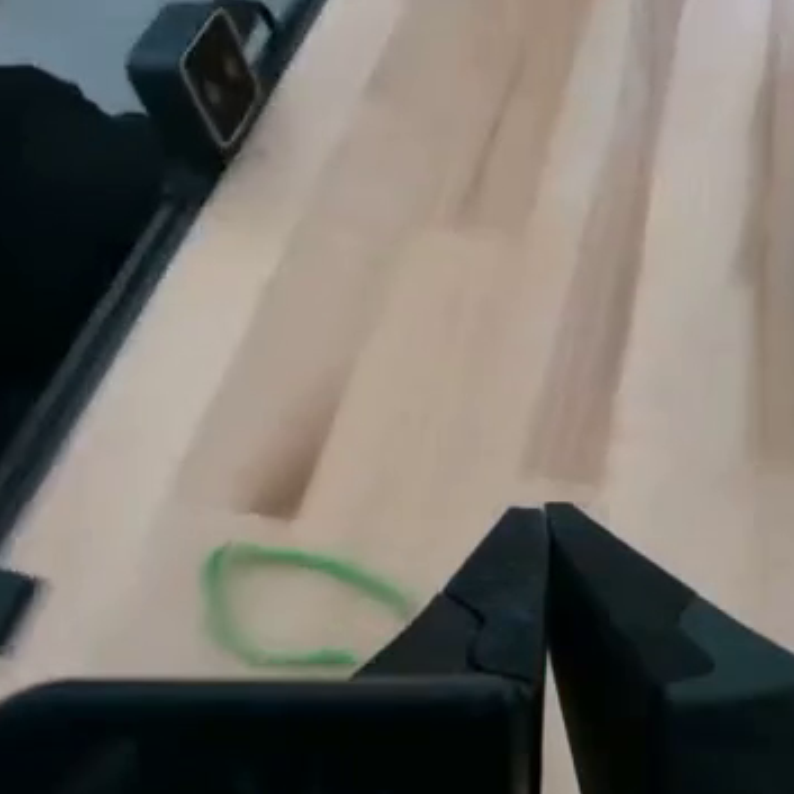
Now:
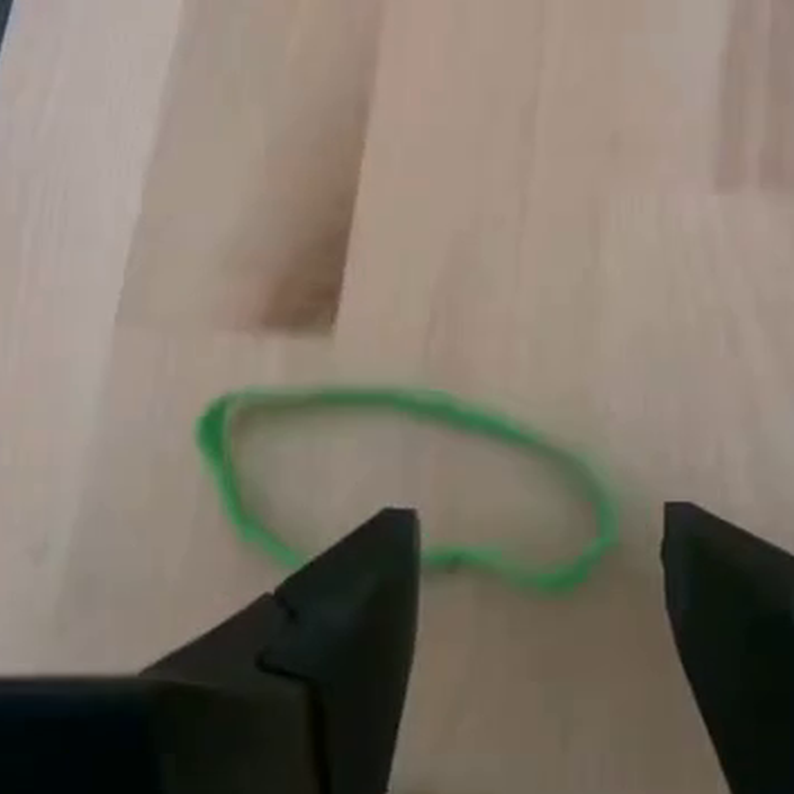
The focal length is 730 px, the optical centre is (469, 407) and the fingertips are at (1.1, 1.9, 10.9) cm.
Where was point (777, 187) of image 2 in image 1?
[555, 473]
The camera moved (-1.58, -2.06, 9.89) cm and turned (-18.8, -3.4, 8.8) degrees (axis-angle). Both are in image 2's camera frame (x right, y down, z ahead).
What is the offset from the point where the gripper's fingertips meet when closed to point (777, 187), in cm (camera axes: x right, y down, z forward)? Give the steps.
In image 1: (555, 473)
Lens distortion: small
Without the rotation = (555, 473) rotated by (18.8, 3.4, -8.8) degrees = (593, 212)
Parallax in x = 593 − 777 = -184 px
Pixels from centre = 593 − 469 = 124 px
Depth = (focal length × move right − pixels from centre × move ahead) ÷ parallax = (730 × (-1.58) − 124 × 9.89) ÷ (-184) = (-1153.4 − 1226.36) ÷ (-184) = -2379.76 ÷ (-184) = 12.9 cm
Right of the camera = (x − centre x) × depth ÷ focal length = (777 − 469) × 12.9 ÷ 730 = 5.4 cm
Down from the camera = (y − centre y) × depth ÷ focal length = (187 − 407) × 12.9 ÷ 730 = -3.9 cm
From the fingertips = (right, down, depth) − fingertips = (5.4, -3.9, 12.9) − (1.1, 1.9, 10.9) = (4.3, -5.8, 2.0) cm
Between the fingers? no
